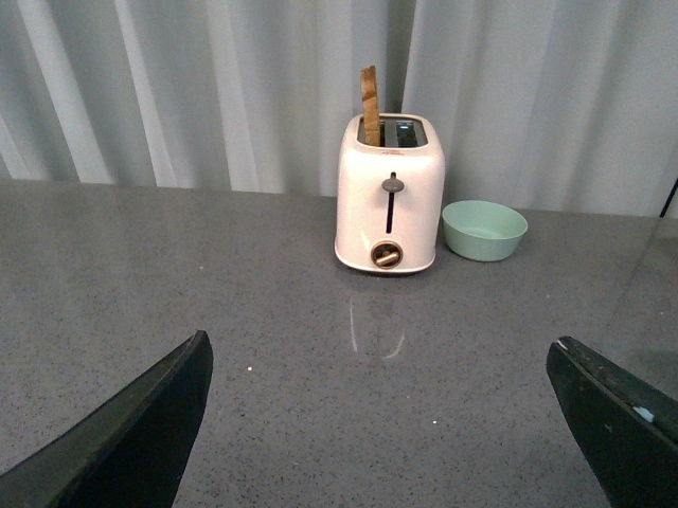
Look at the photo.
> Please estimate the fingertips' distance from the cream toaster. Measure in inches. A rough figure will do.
~15 inches.
